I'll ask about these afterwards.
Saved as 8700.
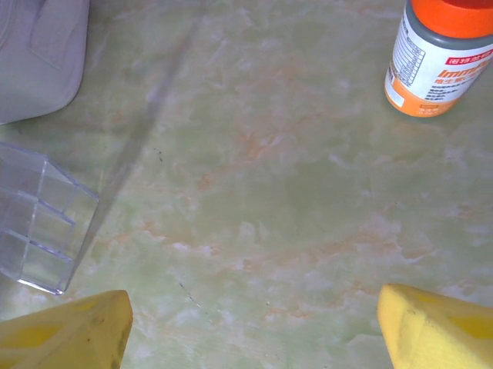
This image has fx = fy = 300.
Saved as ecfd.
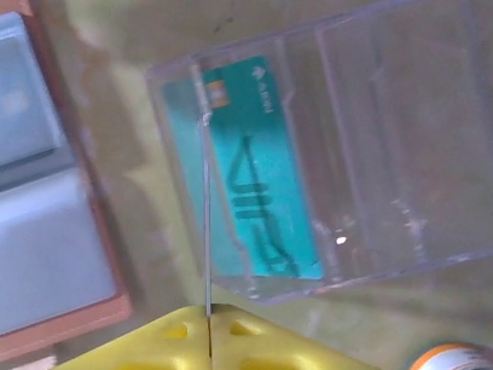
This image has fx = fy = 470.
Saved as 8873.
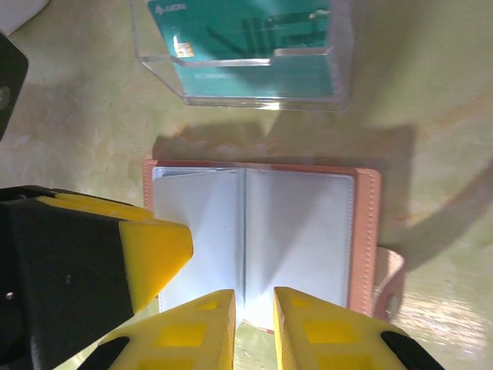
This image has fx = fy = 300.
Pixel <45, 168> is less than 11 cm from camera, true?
No
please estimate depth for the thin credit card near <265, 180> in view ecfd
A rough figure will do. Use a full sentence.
Measured from the camera, the thin credit card near <265, 180> in view ecfd is 20 cm away.
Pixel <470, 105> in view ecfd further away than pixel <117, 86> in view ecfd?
Yes
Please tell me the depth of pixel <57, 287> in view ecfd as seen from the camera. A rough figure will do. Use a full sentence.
Measured from the camera, pixel <57, 287> in view ecfd is 20 cm away.
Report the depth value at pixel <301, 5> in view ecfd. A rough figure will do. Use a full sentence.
Pixel <301, 5> in view ecfd lies at roughly 22 cm from the camera.
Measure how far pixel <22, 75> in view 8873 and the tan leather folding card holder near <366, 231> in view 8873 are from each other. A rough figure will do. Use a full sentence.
Pixel <22, 75> in view 8873 and the tan leather folding card holder near <366, 231> in view 8873 sit about 18 cm from each other.
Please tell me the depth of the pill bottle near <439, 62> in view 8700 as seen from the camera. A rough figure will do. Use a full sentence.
The distance from the camera to the pill bottle near <439, 62> in view 8700 is 16 cm.
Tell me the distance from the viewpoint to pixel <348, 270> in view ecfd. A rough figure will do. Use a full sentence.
Pixel <348, 270> in view ecfd lies at roughly 25 cm from the camera.
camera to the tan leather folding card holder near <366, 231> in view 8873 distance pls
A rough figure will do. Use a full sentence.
The depth of the tan leather folding card holder near <366, 231> in view 8873 is 16 cm.
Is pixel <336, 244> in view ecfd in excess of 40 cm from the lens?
No
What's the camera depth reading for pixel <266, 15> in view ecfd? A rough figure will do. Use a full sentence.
The estimated depth of pixel <266, 15> in view ecfd from the camera is 22 cm.
